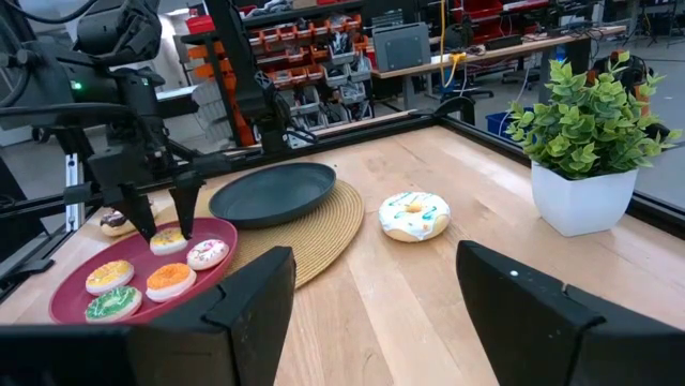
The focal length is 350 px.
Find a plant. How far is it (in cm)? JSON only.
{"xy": [581, 135], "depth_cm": 30.9}
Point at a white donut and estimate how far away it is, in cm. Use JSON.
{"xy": [414, 210], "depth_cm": 39.7}
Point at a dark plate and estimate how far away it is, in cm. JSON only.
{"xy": [272, 196], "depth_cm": 55.6}
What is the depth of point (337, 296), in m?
0.33
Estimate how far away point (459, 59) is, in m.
2.39
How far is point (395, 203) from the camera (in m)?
0.42
